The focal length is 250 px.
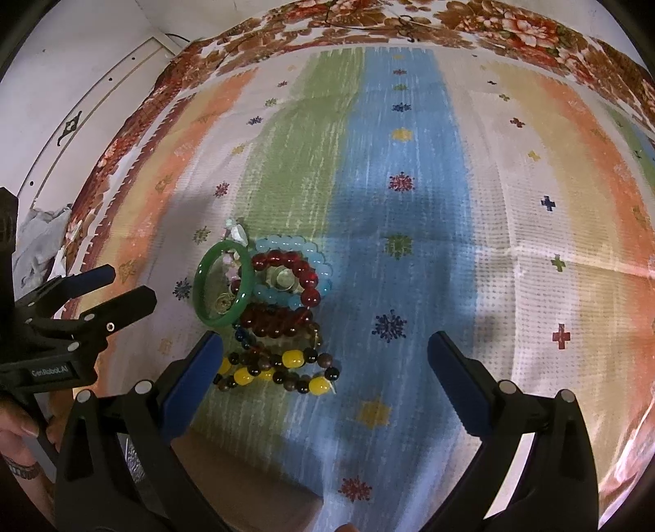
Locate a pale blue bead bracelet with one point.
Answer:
(294,245)

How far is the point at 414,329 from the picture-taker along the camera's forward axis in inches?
6.07

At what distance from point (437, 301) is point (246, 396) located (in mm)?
154

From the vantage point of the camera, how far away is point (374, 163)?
212 millimetres

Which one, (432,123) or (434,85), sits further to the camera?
(434,85)

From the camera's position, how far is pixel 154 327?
20.5 centimetres

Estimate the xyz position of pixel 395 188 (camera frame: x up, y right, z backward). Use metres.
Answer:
(0.063, 0.057, -0.197)

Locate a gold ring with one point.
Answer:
[224, 303]

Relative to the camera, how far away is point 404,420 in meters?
0.131

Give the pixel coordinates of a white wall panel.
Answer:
(82, 94)

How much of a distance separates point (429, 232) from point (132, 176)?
520 mm

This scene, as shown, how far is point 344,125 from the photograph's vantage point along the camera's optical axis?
0.244 m

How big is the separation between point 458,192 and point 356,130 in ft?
0.412

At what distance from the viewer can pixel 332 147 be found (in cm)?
23.3

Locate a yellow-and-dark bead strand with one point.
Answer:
(282,368)

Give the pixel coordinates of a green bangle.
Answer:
(201, 286)

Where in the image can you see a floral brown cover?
(511, 25)

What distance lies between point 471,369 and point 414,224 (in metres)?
0.128

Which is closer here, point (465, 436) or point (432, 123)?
point (465, 436)

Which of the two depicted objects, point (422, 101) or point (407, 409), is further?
point (422, 101)

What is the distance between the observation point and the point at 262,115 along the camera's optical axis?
0.296 meters

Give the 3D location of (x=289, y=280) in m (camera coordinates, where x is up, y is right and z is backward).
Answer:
(-0.011, -0.029, -0.193)

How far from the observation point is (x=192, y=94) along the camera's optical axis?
45.1 centimetres
